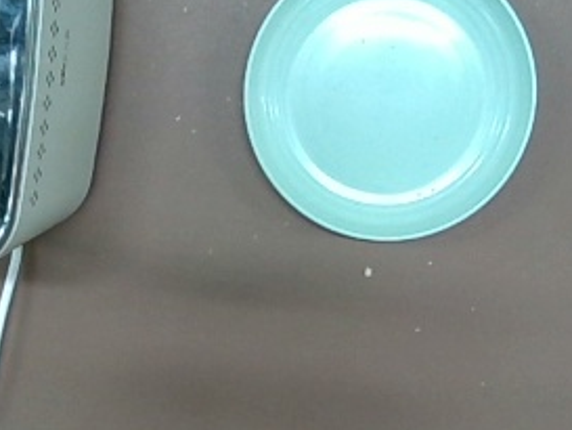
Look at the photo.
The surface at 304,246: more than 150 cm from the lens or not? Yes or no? no
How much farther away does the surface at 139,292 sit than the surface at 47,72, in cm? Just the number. 17.8
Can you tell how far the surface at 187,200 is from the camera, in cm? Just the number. 59.5
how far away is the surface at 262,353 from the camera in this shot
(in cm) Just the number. 61.4
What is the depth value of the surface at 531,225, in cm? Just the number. 59.6
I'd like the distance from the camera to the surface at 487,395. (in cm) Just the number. 61.7
